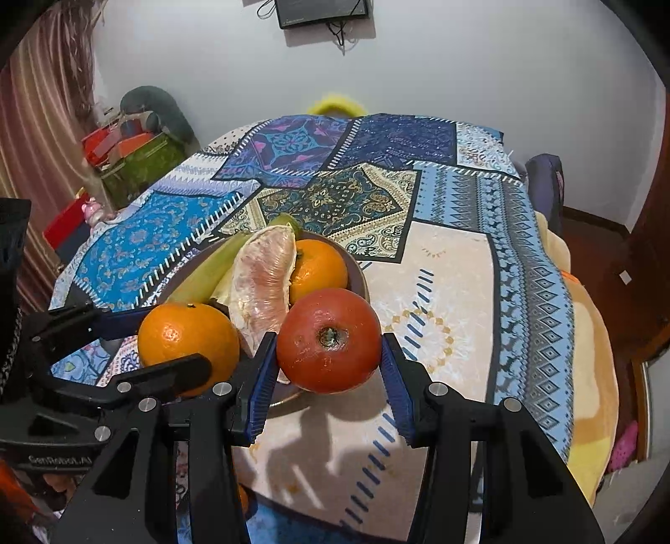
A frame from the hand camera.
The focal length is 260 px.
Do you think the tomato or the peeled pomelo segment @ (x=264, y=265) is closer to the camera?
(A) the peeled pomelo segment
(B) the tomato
(B) the tomato
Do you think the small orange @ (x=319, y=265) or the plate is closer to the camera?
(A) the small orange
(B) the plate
(B) the plate
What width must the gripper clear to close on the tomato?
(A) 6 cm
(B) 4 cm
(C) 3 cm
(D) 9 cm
(B) 4 cm
